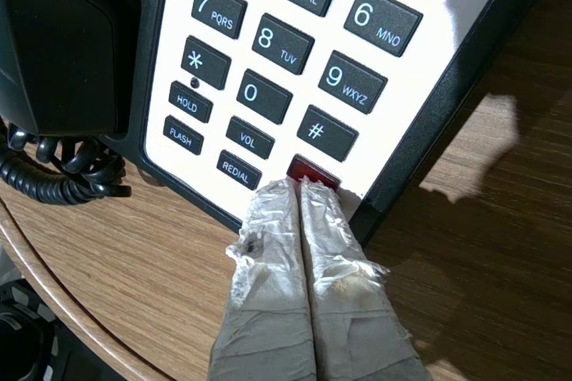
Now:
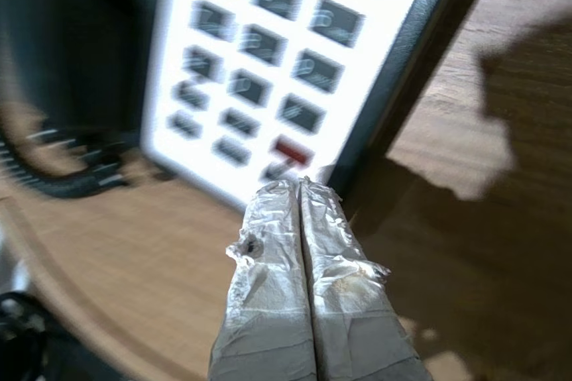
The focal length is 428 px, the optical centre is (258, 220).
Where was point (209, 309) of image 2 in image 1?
[220, 330]
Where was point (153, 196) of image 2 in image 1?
[154, 206]
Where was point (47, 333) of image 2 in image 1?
[56, 323]
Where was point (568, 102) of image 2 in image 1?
out of view
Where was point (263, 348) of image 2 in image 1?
on the gripper
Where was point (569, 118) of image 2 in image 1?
out of view
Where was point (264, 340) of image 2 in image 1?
on the gripper
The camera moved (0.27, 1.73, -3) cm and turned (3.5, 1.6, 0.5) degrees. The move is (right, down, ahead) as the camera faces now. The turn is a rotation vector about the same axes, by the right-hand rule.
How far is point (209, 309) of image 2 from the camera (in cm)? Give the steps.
In image 1: (220, 330)
Lens distortion: small
Without the rotation = (220, 330) rotated by (-3.5, -1.6, -0.5) degrees = (208, 359)
Parallax in y = 359 − 309 = 50 px
Pixels from centre = 359 − 220 = 139 px
Depth = (focal length × move down − pixels from centre × move ahead) ÷ parallax = (428 × 1.73 − 139 × (-3)) ÷ 50 = (740.44 − (-417)) ÷ 50 = 1157.44 ÷ 50 = 23.1 cm
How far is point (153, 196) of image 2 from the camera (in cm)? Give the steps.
In image 1: (154, 206)
Lens distortion: small
Without the rotation = (154, 206) rotated by (-3.5, -1.6, -0.5) degrees = (141, 233)
Parallax in y = 233 − 196 = 37 px
Pixels from centre = 233 − 220 = 13 px
Depth = (focal length × move down − pixels from centre × move ahead) ÷ parallax = (428 × 1.73 − 13 × (-3)) ÷ 37 = (740.44 − (-39)) ÷ 37 = 779.44 ÷ 37 = 21.1 cm
